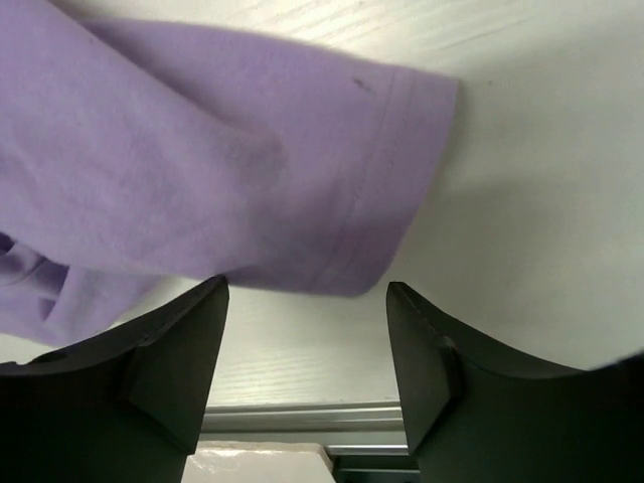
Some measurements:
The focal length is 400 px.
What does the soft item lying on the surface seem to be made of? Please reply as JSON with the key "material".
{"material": "fabric"}

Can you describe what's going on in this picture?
A piece of purple fabric, possibly part of a garment, lies on a pale surface with a stitched edge facing right. Two dark gripper fingers reach in from the bottom of the view, just below the cloth. A metallic-looking strip runs along the edge of the surface near the bottom.

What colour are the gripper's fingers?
Black or very dark grey.

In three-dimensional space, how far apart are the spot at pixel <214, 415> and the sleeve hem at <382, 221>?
roughly 20.2 cm

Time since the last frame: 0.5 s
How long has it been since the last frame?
0.5 s

